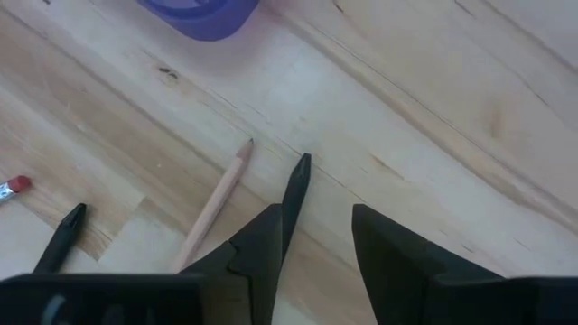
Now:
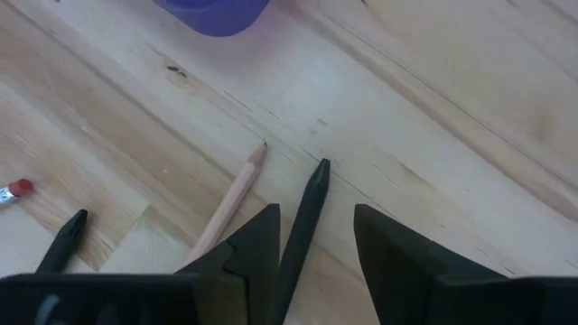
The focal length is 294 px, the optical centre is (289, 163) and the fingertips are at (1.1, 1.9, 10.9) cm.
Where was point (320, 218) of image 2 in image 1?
[303, 206]
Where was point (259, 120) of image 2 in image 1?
[246, 118]
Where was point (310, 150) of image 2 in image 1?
[292, 145]
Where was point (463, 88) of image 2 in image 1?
[428, 89]
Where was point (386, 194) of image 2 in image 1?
[360, 183]
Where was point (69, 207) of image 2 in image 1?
[67, 201]
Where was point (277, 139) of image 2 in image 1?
[262, 135]
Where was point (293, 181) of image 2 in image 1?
[277, 173]
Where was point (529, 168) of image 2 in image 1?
[484, 160]
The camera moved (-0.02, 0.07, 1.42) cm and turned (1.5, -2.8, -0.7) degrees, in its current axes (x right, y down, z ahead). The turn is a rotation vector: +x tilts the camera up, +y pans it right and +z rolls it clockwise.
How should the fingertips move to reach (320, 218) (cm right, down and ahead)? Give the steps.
Match in image 1: (303, 206)
Lens distortion: small
Corrected for the turn = (303, 206) rotated by (-1.5, 2.8, 0.7) degrees = (317, 214)
Parallax in y = 214 - 218 = -4 px, too small to triangulate
Estimated depth ≈ 13.7 cm
Right of the camera = (x - centre x) · depth / focal length = (320 - 289) · 13.7 / 294 = 1.4 cm
Down from the camera = (y - centre y) · depth / focal length = (218 - 163) · 13.7 / 294 = 2.6 cm
Offset = (right, down, depth) - fingertips = (1.4, 2.6, 13.7) - (1.1, 1.9, 10.9) = (0.3, 0.7, 2.8) cm
Between the fingers? no
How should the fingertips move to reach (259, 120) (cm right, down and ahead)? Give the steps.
Match in image 1: (246, 118)
Lens distortion: small
Corrected for the turn = (246, 118) rotated by (-1.5, 2.8, 0.7) degrees = (261, 126)
Parallax in y = 126 - 120 = 6 px, too small to triangulate
Estimated depth ≈ 14.0 cm
Right of the camera = (x - centre x) · depth / focal length = (259 - 289) · 14.0 / 294 = -1.4 cm
Down from the camera = (y - centre y) · depth / focal length = (120 - 163) · 14.0 / 294 = -2.0 cm
Offset = (right, down, depth) - fingertips = (-1.4, -2.0, 14.0) - (1.1, 1.9, 10.9) = (-2.5, -3.9, 3.1) cm
Between the fingers? no
